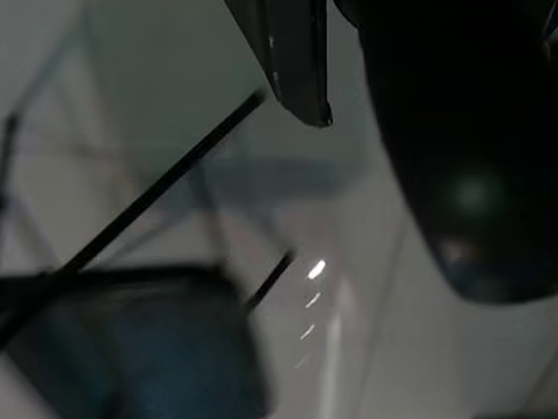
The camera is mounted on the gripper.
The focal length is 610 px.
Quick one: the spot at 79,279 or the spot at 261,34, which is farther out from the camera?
spot at 79,279
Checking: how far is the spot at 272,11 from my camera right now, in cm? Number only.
7.6
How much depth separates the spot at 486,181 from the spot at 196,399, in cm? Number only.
85.3
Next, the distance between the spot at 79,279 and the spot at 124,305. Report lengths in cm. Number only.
6.6
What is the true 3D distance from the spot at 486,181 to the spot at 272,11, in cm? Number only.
3.4
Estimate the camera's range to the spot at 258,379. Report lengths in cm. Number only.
88.6
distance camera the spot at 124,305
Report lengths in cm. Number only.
79.6
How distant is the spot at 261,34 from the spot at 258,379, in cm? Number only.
85.0
